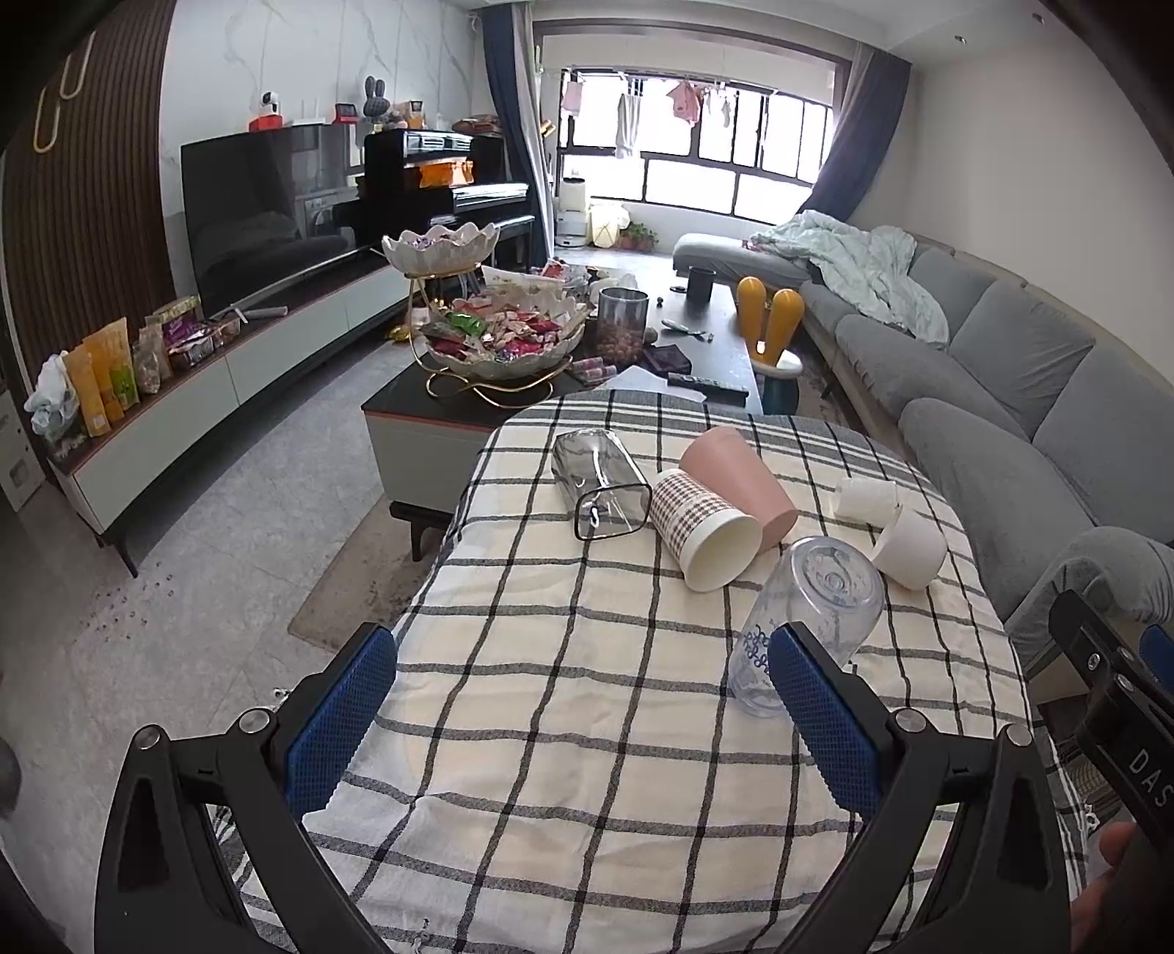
> The houndstooth paper cup at <711, 538> width (cm)? No need to be exact. Answer in JSON.
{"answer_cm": 6}
> I'm wondering how far the checked cloth at <560, 776> is from the houndstooth paper cup at <711, 538>. Report lengths in cm. No need to be exact. Answer in JSON.
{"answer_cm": 19}
> Which is the more faraway one, the pink cup at <719, 459> or the checked cloth at <560, 776>? Answer in JSON.
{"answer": "pink cup"}
